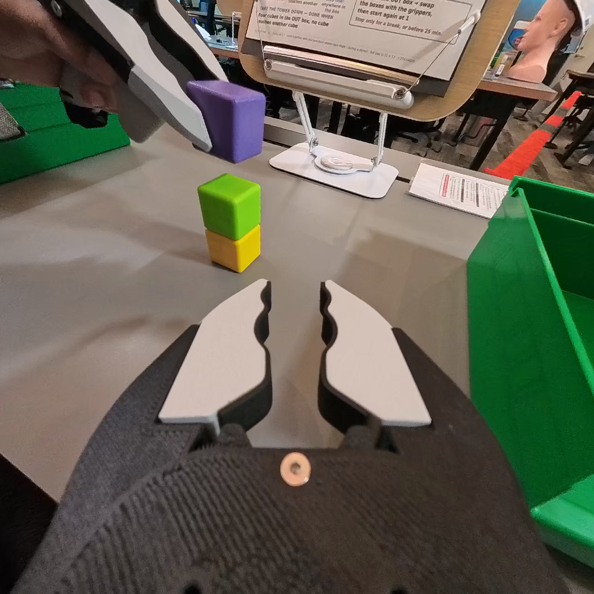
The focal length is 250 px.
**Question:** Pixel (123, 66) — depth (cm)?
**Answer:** Around 14.8cm.

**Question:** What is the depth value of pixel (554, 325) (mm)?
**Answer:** 134mm from the camera.

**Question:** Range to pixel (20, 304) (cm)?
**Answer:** The camera is 21.7cm from pixel (20, 304).

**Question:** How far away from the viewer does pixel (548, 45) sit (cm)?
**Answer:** 122.6cm, roughly.

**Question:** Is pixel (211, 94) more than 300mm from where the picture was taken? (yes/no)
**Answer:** No.

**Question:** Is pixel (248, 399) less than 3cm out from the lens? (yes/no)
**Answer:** No.

